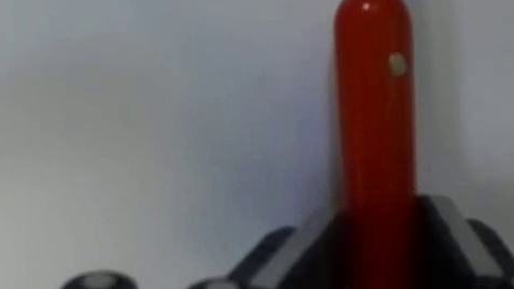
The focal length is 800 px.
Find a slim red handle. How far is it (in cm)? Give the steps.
Position in the image: (374, 86)
Edge pixels: (340, 204), (415, 203)
Size in pixels = √((415 − 340)² + (204 − 203)²) = 75 px
Actual size ≈ 1.5 cm
Depth = focal length × actual size ÷ size in pixels = 800 × 1.5 ÷ 75 = 16.0 cm
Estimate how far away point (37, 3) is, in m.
0.172
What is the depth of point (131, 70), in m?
0.174
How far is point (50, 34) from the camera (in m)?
0.173
